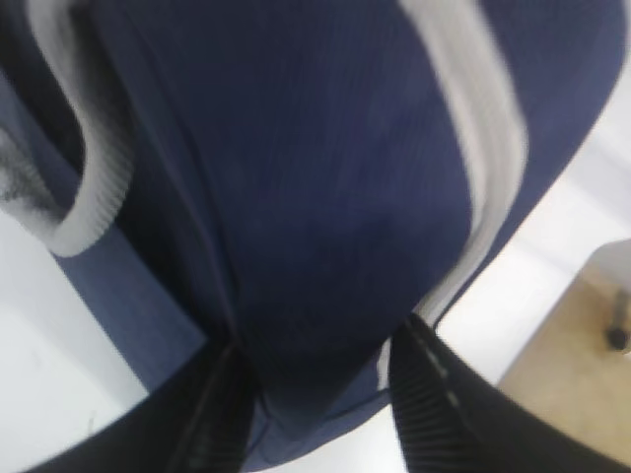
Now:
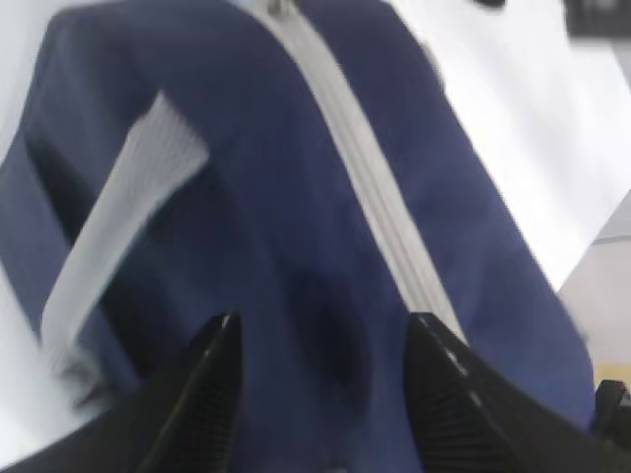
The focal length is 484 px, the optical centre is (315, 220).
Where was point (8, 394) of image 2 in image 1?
[19, 303]
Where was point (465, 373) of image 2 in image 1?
on the gripper
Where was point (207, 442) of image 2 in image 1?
on the gripper
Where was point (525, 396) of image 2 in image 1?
on the gripper
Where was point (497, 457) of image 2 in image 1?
on the gripper
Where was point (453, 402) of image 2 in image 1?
on the gripper
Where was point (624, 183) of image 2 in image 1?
out of view
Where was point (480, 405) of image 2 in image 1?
on the gripper
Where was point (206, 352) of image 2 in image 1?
on the gripper
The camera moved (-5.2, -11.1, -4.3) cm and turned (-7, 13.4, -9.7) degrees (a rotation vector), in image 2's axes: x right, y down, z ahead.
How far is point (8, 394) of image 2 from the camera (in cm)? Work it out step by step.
Match in image 1: (19, 303)
Lens distortion: small
With the camera's turn undone = (19, 303) rotated by (7, -13.4, 9.7) degrees = (-170, 182)
Parallax in y = 182 − 394 = -212 px
Pixels from centre = 182 − 220 = -38 px
Depth = (focal length × move down − pixels from centre × move ahead) ÷ parallax = (484 × (-11.1) − (-38) × (-4.3)) ÷ (-212) = (-5372.4 − 163.4) ÷ (-212) = -5535.8 ÷ (-212) = 26.1 cm
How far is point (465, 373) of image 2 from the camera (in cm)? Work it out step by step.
Match in image 1: it moves with the camera, so can't triangulate
Depth by eye ≈ 8.8 cm
